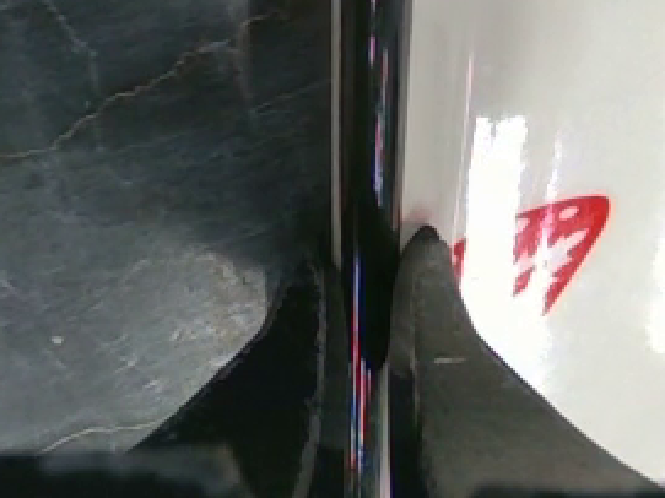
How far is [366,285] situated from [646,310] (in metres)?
0.082

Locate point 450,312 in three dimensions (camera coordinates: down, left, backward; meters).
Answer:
(0.007, -0.013, -0.115)

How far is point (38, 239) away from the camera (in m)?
0.131

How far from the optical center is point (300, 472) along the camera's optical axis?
0.076 m

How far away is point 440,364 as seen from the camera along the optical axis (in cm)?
10.0

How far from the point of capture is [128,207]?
13.3cm

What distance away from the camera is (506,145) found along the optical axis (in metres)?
0.151

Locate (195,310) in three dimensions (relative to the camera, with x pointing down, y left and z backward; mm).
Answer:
(8, 19, -149)

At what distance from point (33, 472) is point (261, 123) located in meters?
0.100

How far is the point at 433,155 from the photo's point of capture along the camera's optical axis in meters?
0.147

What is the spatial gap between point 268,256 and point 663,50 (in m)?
0.065

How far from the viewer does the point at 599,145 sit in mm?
159

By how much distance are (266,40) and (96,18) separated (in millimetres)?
20

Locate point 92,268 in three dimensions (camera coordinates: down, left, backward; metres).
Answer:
(0.002, 0.030, -0.137)

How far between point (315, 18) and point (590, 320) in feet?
0.285

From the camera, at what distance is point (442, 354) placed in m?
0.102

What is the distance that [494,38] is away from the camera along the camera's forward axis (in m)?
0.138

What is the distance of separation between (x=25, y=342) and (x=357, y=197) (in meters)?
0.047
